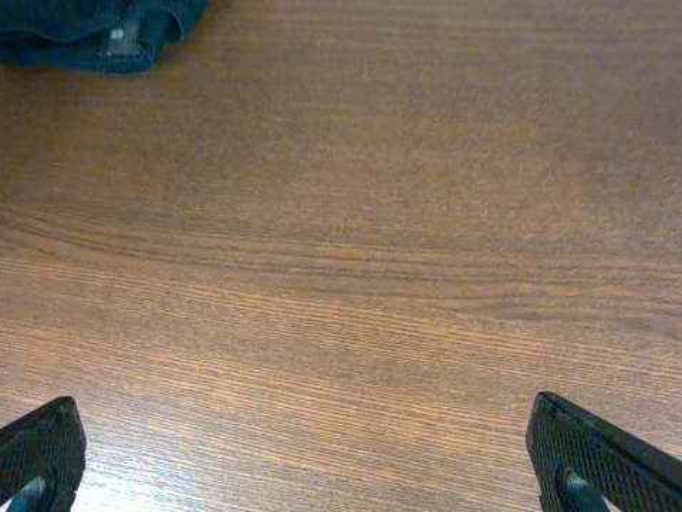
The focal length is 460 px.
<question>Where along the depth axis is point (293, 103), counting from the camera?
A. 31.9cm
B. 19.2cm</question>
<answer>A</answer>
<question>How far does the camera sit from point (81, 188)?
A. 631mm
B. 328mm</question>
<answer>B</answer>
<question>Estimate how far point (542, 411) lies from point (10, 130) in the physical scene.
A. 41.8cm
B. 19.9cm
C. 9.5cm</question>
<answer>A</answer>
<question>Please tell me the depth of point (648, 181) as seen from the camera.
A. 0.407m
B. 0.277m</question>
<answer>B</answer>
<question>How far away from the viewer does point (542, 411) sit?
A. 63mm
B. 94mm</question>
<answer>B</answer>
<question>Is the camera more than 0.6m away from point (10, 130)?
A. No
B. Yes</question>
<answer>A</answer>
